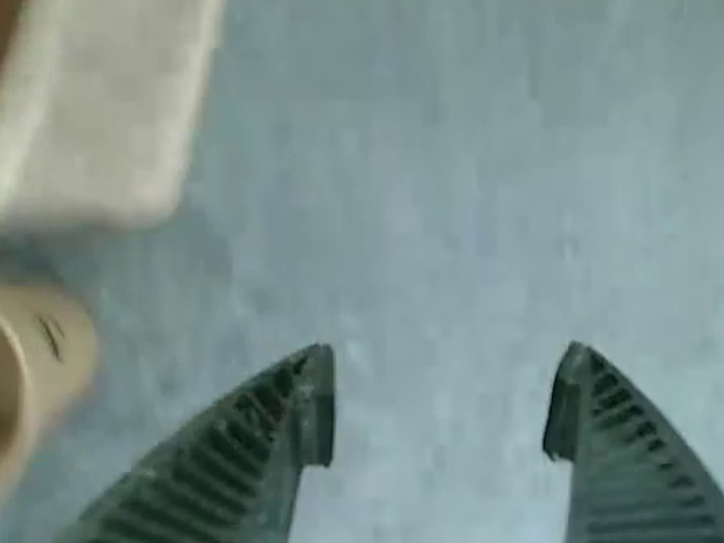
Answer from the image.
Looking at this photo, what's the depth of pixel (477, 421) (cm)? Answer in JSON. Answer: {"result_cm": 29.2}
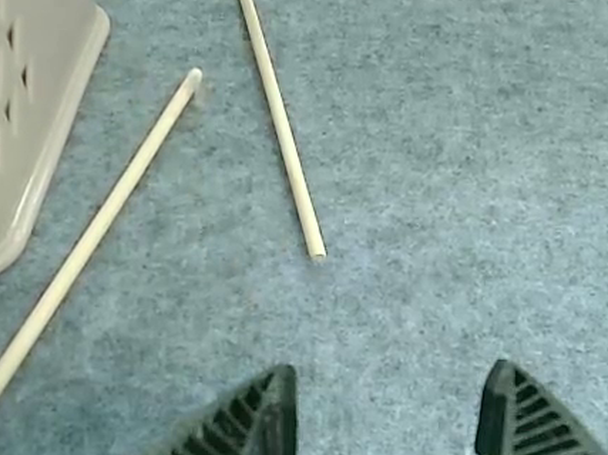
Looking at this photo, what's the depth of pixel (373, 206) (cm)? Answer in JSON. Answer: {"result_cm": 23.7}
